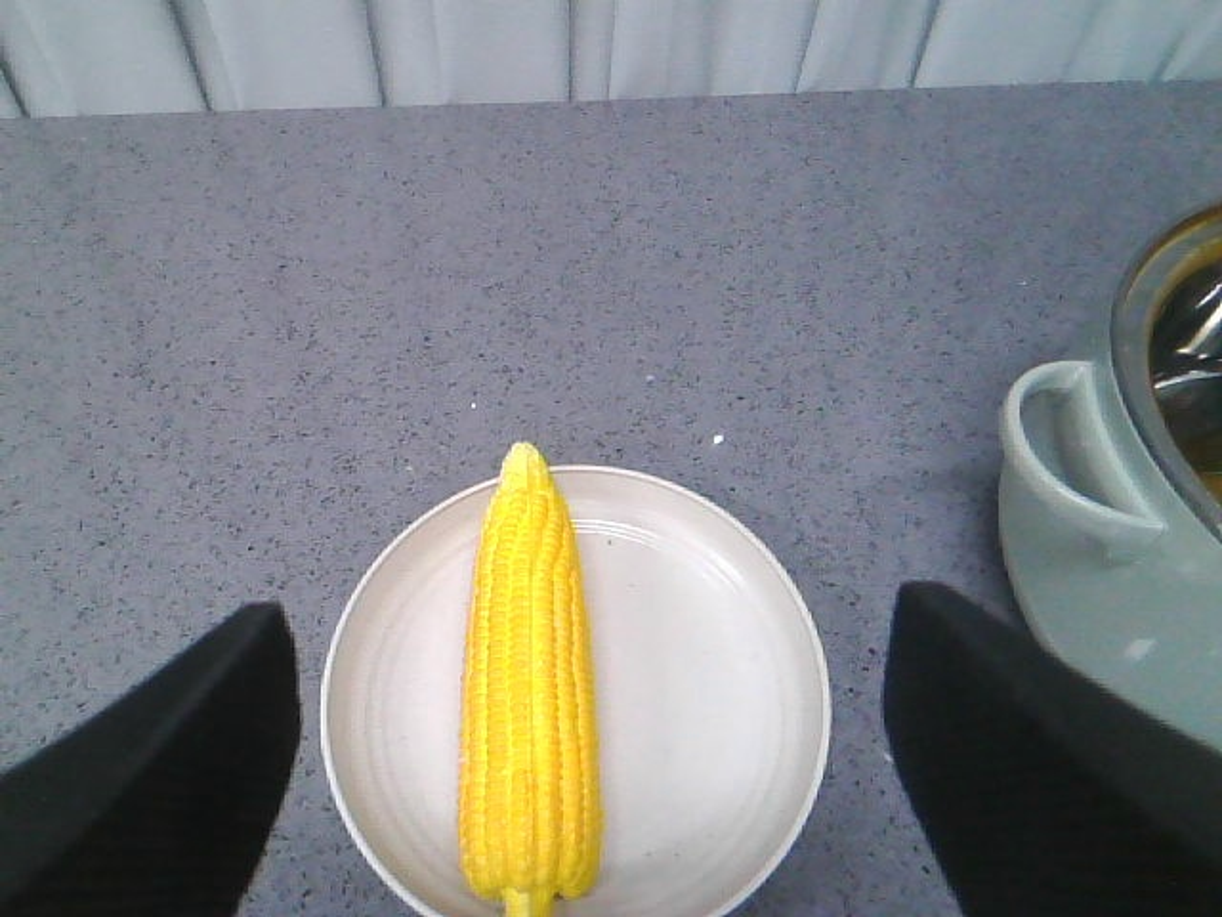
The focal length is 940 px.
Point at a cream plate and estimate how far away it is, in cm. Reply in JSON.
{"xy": [711, 669], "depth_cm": 39.1}
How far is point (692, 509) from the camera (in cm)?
43.1
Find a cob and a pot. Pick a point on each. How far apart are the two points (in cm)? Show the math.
Cob: pixel (527, 768), depth ≈ 33.5 cm
Pot: pixel (1110, 514), depth ≈ 30.1 cm
Gap across the image ≈ 20.9 cm
Depth gap = 33.5 − 30.1 = 3.4 cm
Straight-line distance = √(gap across the image² + depth gap²) = √(20.9² + 3.4²) = 21.2 cm
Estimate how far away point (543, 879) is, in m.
0.318
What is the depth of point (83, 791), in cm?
7.5
